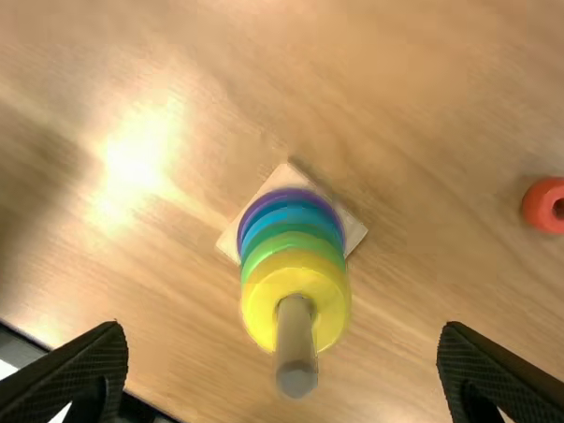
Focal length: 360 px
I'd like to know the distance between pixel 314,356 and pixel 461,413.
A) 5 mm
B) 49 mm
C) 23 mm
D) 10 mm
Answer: B)
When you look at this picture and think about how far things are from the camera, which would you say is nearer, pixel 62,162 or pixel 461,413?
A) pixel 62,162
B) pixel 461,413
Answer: B)
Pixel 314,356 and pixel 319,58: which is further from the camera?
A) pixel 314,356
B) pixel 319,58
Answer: B)
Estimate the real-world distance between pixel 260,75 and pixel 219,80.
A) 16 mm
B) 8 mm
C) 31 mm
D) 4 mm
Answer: C)
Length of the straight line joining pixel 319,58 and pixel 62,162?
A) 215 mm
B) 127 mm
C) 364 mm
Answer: A)
